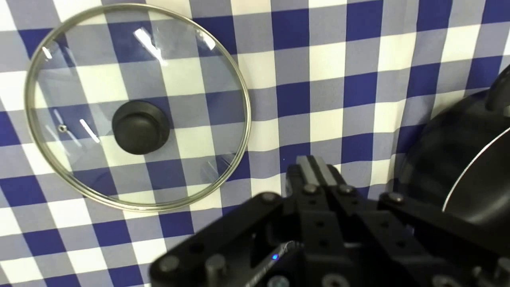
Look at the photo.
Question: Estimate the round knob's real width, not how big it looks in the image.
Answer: Around 5.8 centimetres

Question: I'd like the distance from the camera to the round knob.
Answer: Around 30.0 centimetres

